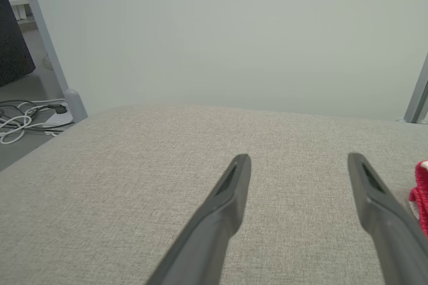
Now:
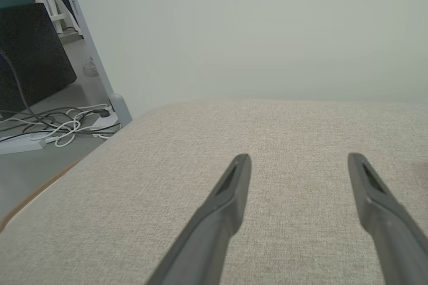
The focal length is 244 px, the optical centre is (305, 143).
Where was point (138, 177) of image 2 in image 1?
[64, 195]
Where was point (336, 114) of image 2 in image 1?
[307, 129]
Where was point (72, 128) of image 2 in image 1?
[22, 124]
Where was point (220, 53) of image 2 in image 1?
[190, 55]
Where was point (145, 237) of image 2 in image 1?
[55, 276]
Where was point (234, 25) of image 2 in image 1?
[207, 26]
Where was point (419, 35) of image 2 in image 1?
[397, 52]
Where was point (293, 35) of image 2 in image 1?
[270, 41]
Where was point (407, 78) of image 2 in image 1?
[383, 95]
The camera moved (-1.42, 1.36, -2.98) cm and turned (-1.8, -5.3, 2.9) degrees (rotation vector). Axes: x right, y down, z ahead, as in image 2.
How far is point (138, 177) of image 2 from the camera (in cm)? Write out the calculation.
In image 1: (64, 195)
Lens distortion: too large to triangulate
Depth by eye ≈ 26.1 cm
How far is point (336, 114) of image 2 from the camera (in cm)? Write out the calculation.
In image 1: (307, 129)
Lens distortion: small
Corrected for the turn = (307, 129) rotated by (1.8, 5.3, -2.9) degrees = (329, 121)
Disparity in x = 329 − 336 = -7 px, too small to triangulate
Depth by eye ≈ 37.6 cm
